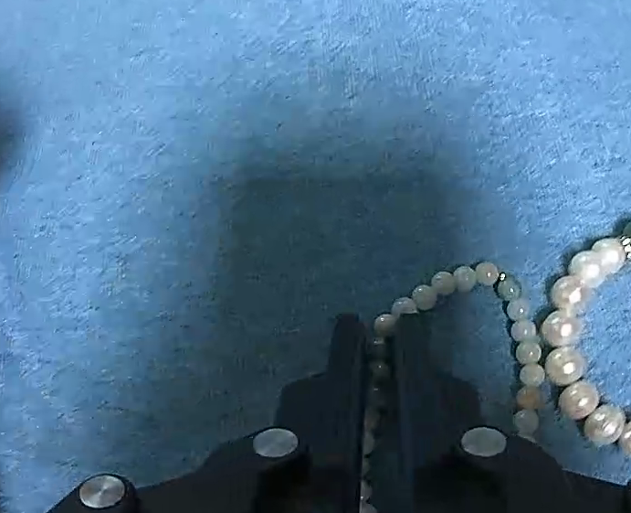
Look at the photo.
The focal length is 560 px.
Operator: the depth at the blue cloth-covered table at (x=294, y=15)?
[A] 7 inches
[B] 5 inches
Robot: [A] 7 inches
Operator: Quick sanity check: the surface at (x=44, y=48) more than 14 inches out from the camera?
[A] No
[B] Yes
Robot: [A] No
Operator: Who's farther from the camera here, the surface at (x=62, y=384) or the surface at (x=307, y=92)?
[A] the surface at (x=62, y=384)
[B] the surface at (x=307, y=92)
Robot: [B] the surface at (x=307, y=92)
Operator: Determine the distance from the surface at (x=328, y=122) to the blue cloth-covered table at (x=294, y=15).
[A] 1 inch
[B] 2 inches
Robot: [B] 2 inches
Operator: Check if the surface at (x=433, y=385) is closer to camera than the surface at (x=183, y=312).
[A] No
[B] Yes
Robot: [B] Yes
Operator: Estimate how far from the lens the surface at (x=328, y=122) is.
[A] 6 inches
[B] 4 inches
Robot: [A] 6 inches
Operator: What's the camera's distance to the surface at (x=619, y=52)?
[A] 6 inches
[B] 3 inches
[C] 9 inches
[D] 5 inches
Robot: [A] 6 inches
